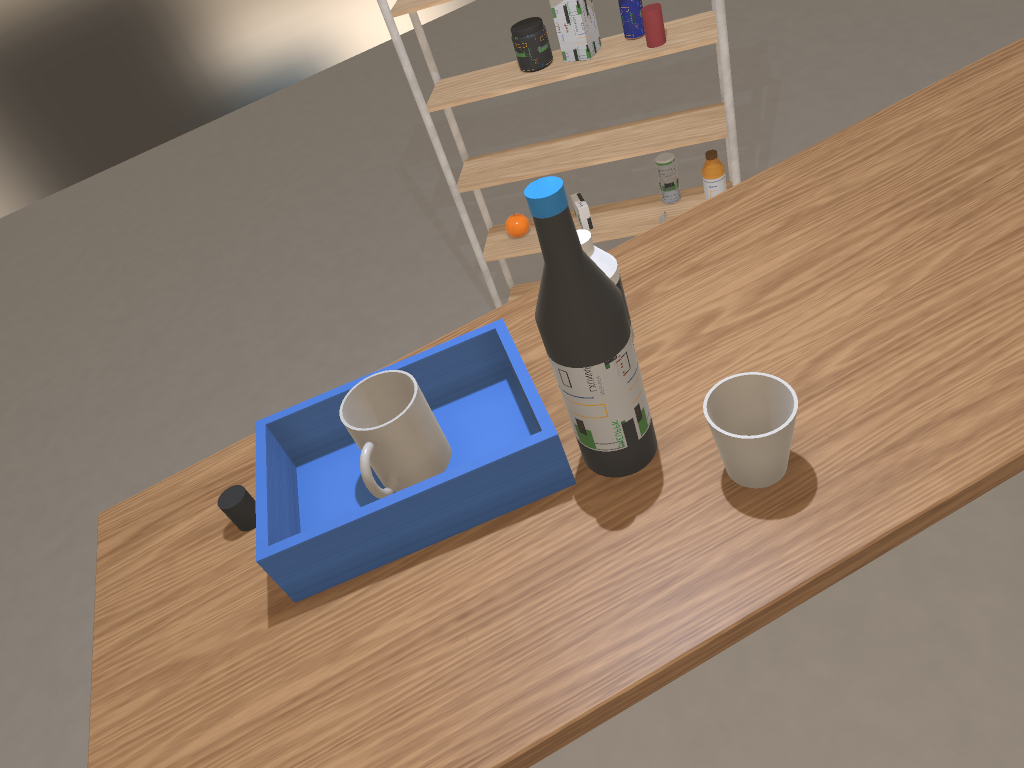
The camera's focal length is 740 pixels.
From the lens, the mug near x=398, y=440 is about 28.8 inches away.
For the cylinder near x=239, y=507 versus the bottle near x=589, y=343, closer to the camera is the bottle.
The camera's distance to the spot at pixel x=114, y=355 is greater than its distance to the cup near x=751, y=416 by 86.2 inches.
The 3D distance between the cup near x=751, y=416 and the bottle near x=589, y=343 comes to 7.3 inches.
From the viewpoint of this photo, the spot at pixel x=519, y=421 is 32.0 inches away.
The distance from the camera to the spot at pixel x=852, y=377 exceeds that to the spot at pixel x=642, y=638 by 5.0 inches.
